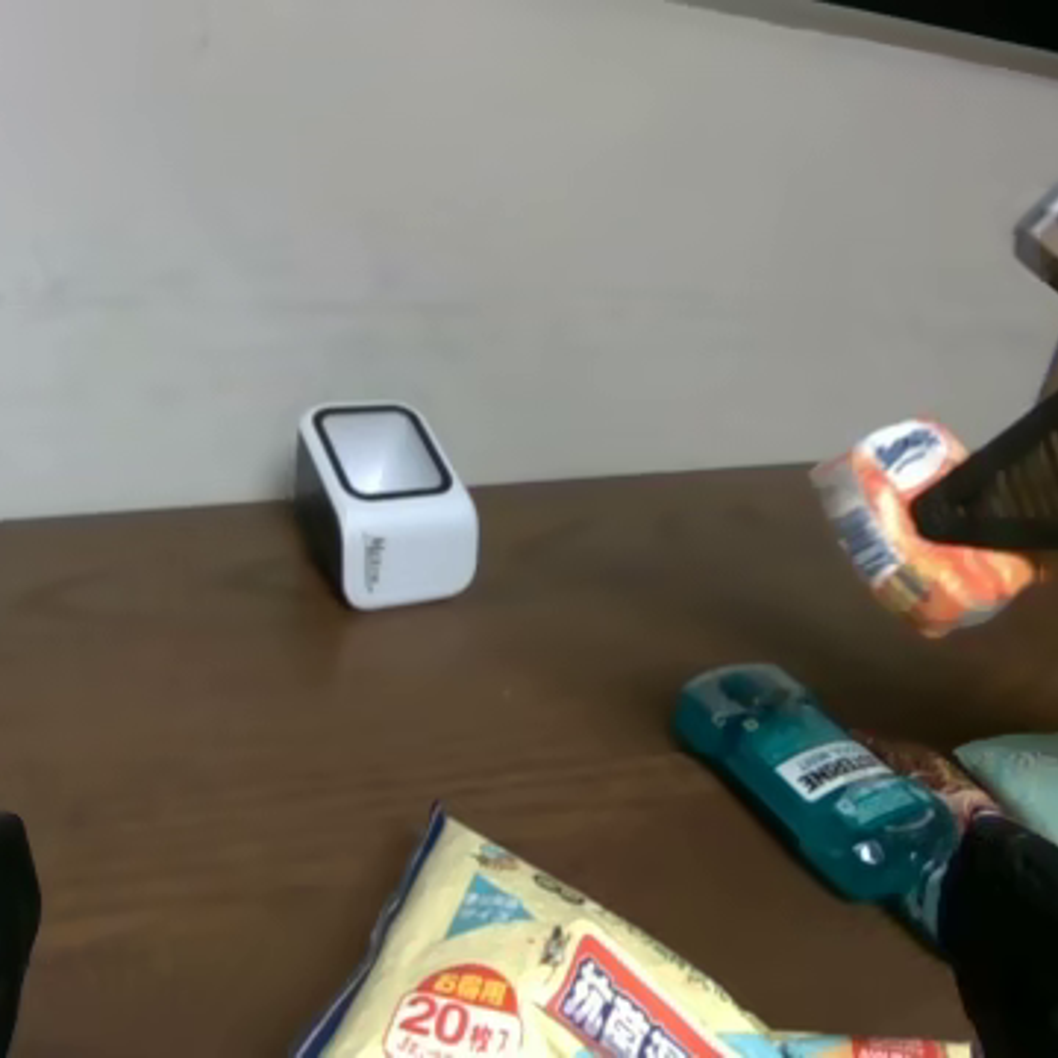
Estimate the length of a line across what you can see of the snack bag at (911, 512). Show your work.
Physical size ≈ 7.5 cm
Endpoints: (868, 436), (975, 622)
Size in the image = √((975 − 868)² + (622 − 436)²) = 215 px
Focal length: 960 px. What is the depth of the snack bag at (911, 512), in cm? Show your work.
Distance = focal length × physical size ÷ size in the image = 960 × 7.5 ÷ 215 = 33.5 cm
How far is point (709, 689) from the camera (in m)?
0.485
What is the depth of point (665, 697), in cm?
53.5
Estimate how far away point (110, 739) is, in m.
0.442
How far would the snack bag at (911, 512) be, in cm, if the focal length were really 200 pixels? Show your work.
Distance = focal length × physical size ÷ size in the image = 200 × 7.5 ÷ 215 = 7.0 cm
